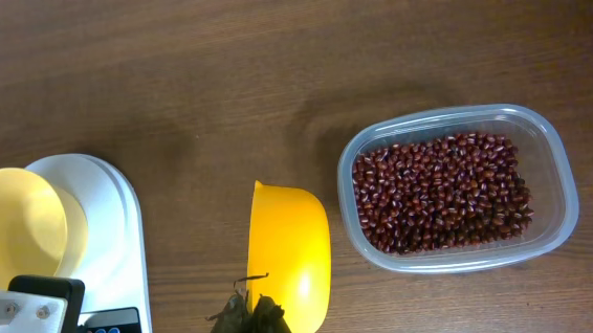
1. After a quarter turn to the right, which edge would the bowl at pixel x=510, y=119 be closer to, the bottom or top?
bottom
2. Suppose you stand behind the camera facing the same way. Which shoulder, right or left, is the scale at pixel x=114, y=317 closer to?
left
